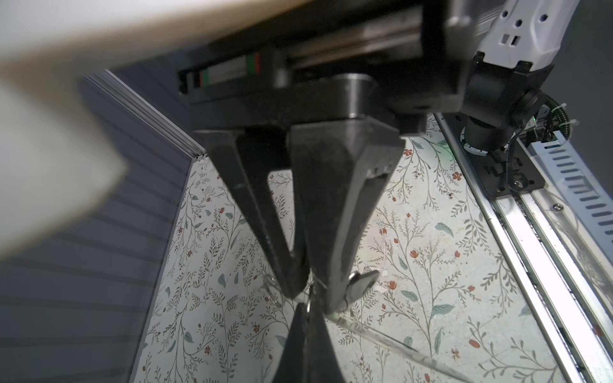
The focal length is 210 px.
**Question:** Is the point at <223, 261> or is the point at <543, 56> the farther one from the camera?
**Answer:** the point at <223, 261>

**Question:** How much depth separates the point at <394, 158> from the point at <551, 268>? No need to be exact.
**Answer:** approx. 7 inches

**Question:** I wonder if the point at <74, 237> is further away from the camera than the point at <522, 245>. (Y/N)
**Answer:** Y

